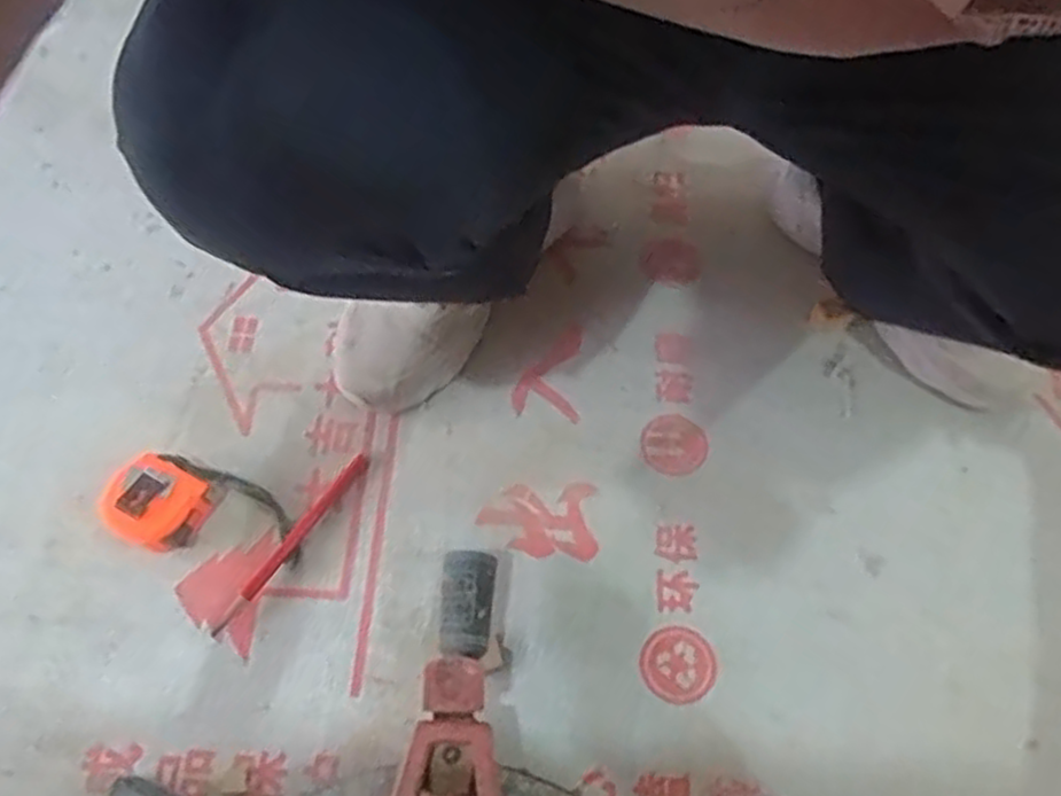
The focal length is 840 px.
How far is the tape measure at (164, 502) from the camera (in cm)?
61.5
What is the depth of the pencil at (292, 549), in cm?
62.4
